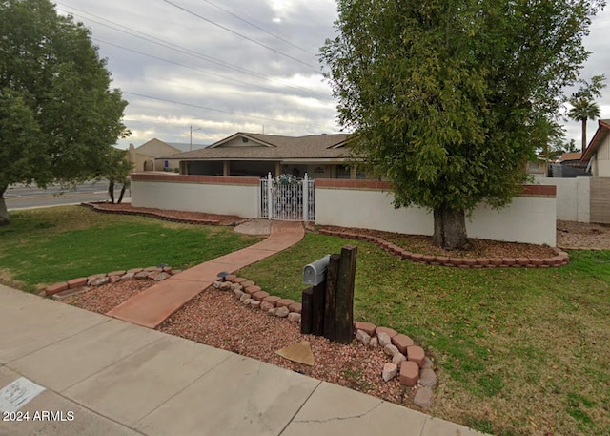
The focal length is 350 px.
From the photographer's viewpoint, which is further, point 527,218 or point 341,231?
point 341,231

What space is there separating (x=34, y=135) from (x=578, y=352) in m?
11.3

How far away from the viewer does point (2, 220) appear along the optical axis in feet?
37.5

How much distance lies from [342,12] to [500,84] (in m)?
3.35

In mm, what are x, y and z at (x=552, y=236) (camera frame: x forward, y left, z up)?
(7188, -5144, -377)

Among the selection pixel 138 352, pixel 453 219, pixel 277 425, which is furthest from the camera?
pixel 453 219

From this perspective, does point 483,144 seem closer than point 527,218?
Yes

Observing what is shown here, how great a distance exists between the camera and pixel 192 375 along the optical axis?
3088mm

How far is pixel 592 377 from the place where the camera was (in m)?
2.96

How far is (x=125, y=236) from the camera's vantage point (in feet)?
29.9

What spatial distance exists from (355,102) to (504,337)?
5.42 metres

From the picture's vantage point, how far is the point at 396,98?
605 centimetres

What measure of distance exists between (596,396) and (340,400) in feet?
6.60

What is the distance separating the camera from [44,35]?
9.76 m

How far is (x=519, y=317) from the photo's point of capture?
412 cm

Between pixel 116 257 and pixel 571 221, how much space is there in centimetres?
1281

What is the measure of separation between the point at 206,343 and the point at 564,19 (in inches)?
310

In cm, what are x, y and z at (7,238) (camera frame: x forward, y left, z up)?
(924, 797, -56)

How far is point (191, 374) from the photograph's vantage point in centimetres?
310

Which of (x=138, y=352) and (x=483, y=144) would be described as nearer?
(x=138, y=352)

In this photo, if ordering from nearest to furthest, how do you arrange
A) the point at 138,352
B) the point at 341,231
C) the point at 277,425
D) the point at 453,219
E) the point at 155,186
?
the point at 277,425 < the point at 138,352 < the point at 453,219 < the point at 341,231 < the point at 155,186

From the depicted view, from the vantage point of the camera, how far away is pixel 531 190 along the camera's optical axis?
7281 mm

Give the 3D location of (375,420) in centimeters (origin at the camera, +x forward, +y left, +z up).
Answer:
(251, -51, -147)
